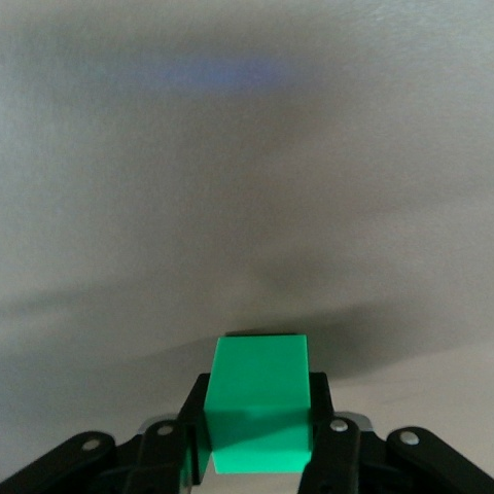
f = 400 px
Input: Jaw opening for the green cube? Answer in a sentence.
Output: It measures about 34 mm.
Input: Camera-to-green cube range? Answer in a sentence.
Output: I'd say 130 mm.
